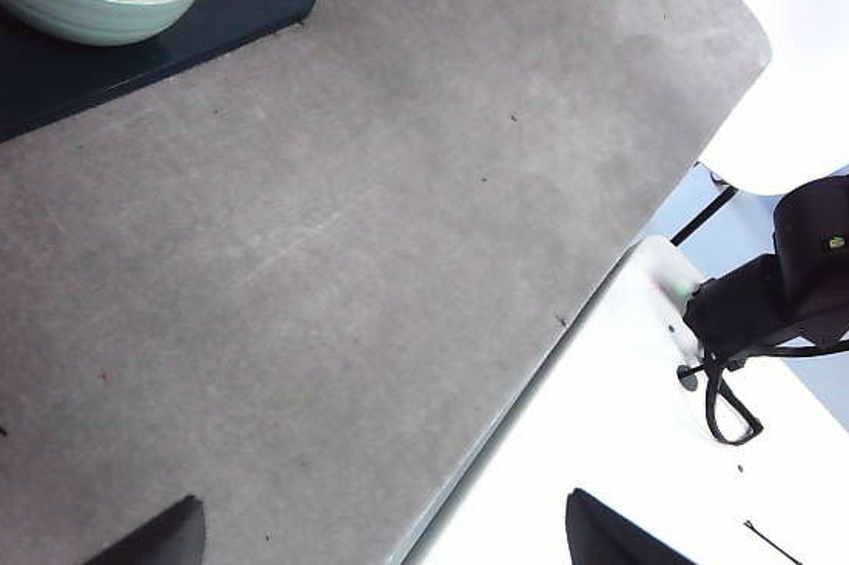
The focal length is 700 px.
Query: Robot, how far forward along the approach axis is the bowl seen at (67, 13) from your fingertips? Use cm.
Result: 22.7 cm
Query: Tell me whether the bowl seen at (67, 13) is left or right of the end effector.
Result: Left
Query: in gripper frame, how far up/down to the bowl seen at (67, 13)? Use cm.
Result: 9.9 cm up
